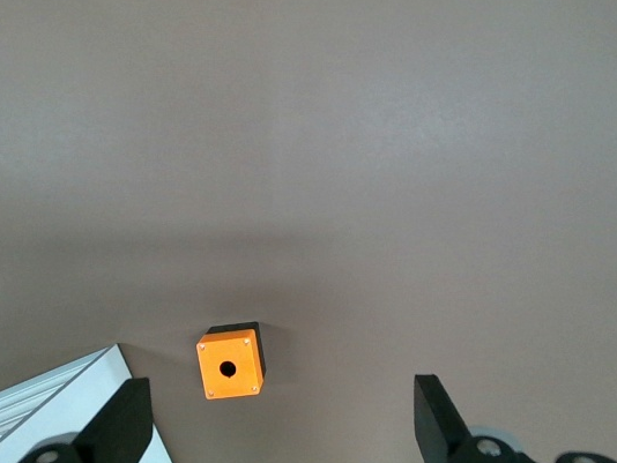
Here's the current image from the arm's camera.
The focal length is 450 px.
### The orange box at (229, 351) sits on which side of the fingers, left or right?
Left for the orange box at (229, 351).

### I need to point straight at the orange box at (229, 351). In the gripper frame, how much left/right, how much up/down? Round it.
The gripper should go 0.09 meters to the left and 0.16 meters down.

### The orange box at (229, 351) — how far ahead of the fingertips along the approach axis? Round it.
Approximately 0.40 meters.

